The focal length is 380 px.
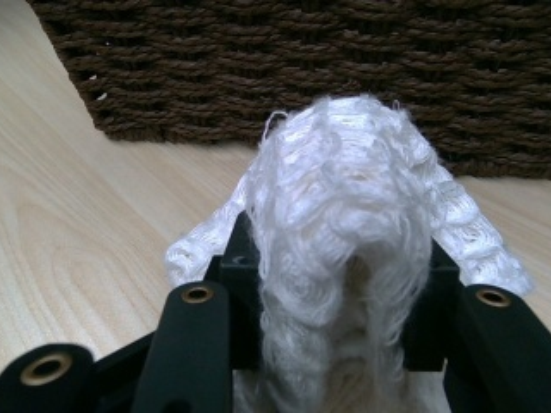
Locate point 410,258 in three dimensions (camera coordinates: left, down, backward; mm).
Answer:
(-25, 10, -69)

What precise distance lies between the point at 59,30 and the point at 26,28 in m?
0.180

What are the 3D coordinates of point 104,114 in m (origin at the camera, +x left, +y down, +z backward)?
(0.092, -0.049, -0.202)

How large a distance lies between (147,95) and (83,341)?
0.385ft

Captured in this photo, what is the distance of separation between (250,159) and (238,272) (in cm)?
12.9

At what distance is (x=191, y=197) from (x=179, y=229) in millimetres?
20

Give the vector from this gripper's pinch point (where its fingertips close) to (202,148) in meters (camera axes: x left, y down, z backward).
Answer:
(0.052, -0.038, -0.093)

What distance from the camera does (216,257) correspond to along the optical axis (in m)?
0.090

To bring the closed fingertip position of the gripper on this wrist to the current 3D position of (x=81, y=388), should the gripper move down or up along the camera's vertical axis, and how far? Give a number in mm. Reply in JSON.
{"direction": "down", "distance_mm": 18}

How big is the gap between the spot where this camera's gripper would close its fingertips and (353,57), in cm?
8.2

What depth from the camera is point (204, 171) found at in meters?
0.195

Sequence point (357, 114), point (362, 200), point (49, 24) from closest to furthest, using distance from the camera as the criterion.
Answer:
point (362, 200) → point (357, 114) → point (49, 24)

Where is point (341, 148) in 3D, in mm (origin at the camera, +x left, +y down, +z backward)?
(-14, -12, -80)

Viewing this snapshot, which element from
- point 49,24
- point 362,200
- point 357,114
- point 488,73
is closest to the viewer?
point 362,200

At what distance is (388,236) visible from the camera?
0.066m

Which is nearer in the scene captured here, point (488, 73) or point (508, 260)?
point (508, 260)

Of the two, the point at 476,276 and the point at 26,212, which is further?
the point at 26,212

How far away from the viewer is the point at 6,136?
0.219 metres

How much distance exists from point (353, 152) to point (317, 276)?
2.8 cm

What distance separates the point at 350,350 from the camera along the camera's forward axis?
0.076 metres

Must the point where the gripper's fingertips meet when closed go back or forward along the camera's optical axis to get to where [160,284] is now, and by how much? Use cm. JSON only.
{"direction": "forward", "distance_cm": 4.4}

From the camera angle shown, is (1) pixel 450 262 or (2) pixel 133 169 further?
(2) pixel 133 169

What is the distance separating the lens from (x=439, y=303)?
74 millimetres

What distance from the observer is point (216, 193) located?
185 mm

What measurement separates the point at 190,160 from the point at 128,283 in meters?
0.072

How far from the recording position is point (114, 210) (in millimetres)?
182

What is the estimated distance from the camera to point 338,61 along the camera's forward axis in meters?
0.157
